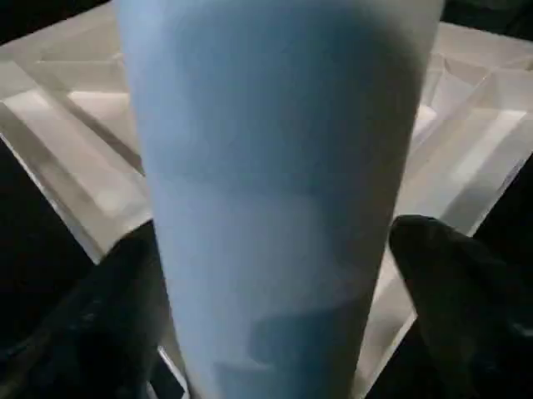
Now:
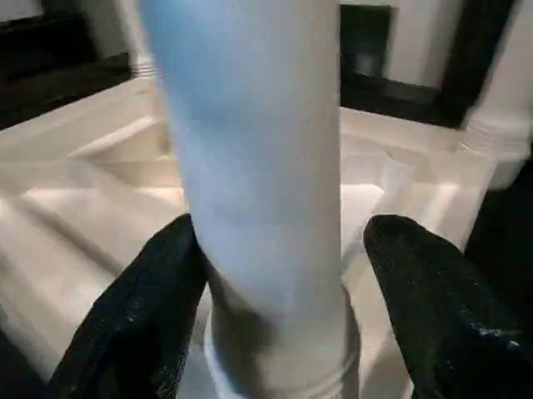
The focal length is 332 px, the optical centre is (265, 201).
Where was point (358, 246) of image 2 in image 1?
hidden
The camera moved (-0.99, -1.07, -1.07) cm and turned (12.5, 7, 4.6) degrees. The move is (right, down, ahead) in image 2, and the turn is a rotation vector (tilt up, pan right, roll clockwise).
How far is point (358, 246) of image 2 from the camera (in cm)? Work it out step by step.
Match in image 1: hidden, so can't triangulate
Estimated depth ≈ 25.5 cm
